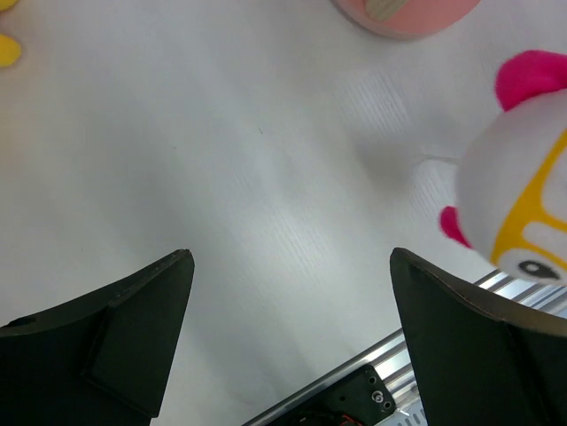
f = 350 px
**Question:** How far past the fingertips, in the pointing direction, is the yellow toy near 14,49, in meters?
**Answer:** Close to 0.207 m.

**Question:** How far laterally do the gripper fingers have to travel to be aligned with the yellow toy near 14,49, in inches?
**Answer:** Roughly 9.2 in left.

